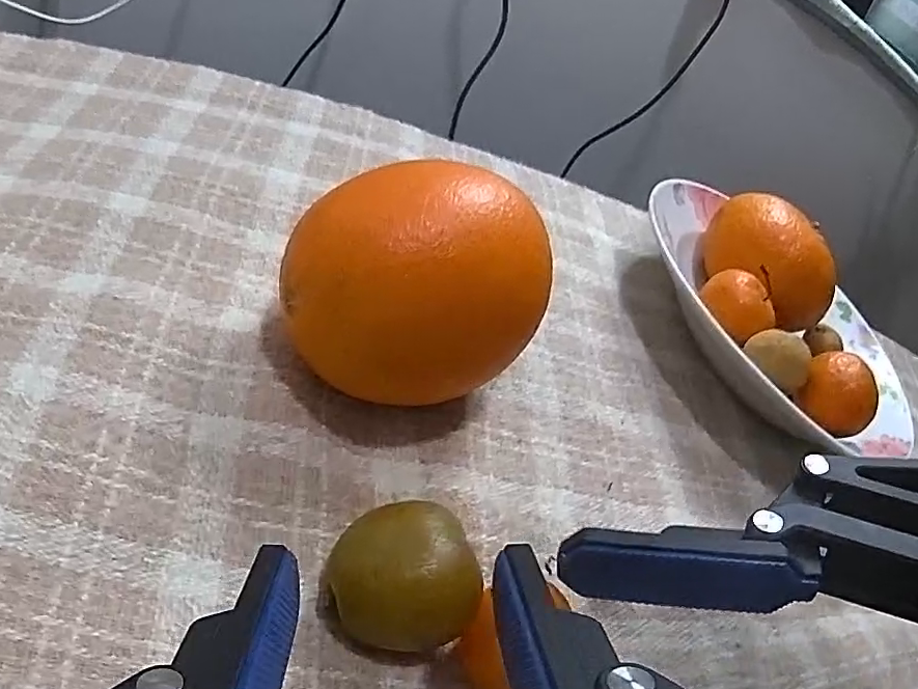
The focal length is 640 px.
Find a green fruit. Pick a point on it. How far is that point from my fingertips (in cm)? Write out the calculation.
Where the fingertips would meet: pixel (397, 564), depth: about 13.1 cm
Green fruit: pixel (402, 575), depth: about 12.1 cm
Ahead = object depth - fingertip depth = 12.1 - 13.1 = -1.0 cm
Right of the fingertips: about 0.1 cm
Down from the fingertips: about 0.0 cm
Distance = sqrt(ahead^2 + right^2 + down^2) = sqrt((-1.0)^2 + 0.1^2 + 0.0^2) = 1.0 cm
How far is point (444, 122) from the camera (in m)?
0.468
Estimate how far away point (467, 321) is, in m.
0.147
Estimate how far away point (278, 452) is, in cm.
15.3
